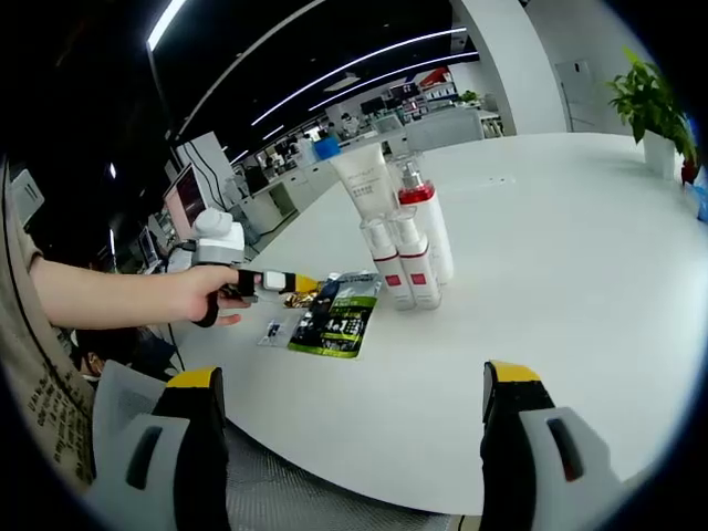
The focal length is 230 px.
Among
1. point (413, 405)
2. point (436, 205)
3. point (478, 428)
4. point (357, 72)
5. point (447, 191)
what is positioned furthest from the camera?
point (357, 72)

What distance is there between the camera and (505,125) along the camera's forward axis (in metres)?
1.91

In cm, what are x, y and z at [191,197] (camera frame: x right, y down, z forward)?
(-50.0, -20.8, 57.6)

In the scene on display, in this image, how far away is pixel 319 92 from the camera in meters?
4.34

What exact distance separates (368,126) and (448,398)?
540.4 cm

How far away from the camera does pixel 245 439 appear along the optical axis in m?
0.20

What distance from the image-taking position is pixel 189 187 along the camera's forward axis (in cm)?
56.0

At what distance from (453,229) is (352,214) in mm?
324

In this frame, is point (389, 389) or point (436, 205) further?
point (436, 205)

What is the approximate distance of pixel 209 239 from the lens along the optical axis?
25.4cm

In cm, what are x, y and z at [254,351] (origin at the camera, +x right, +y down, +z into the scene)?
(-15.5, 13.8, 32.9)

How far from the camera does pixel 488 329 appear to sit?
7.99 inches

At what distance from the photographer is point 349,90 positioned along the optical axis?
428.8 centimetres

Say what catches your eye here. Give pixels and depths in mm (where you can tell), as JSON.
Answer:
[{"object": "wide white round table", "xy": [575, 254]}, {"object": "potted plant", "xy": [651, 105]}, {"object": "monitor", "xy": [184, 197], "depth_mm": 598}]

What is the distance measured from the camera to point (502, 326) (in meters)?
0.20

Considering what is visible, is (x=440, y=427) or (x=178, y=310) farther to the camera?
(x=178, y=310)

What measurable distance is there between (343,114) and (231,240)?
5580 mm

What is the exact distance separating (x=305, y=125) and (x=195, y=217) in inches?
204.76
